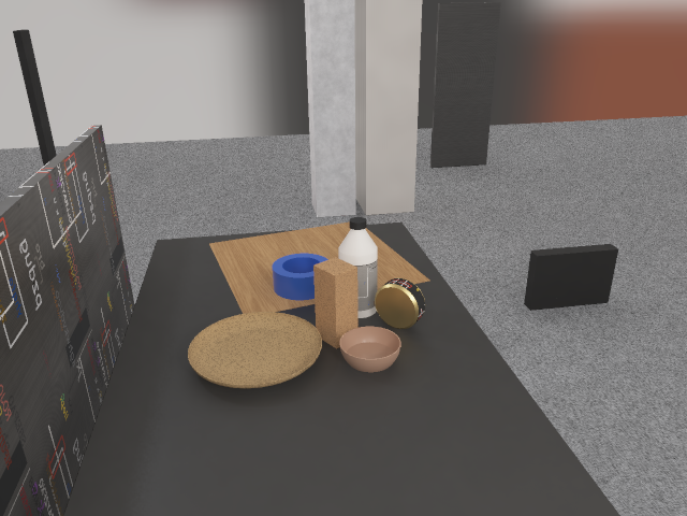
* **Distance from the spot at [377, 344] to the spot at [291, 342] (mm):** 144 mm
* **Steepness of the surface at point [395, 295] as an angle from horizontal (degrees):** 90 deg
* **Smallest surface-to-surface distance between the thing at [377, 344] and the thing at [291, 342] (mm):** 29 mm
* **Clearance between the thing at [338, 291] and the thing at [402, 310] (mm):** 57 mm
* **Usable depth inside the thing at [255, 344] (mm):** 19 mm
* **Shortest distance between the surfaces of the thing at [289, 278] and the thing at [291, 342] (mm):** 90 mm
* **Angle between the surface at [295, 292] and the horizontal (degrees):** 90 deg
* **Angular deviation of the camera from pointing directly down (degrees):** 66 deg
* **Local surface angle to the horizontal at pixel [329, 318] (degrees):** 90 deg
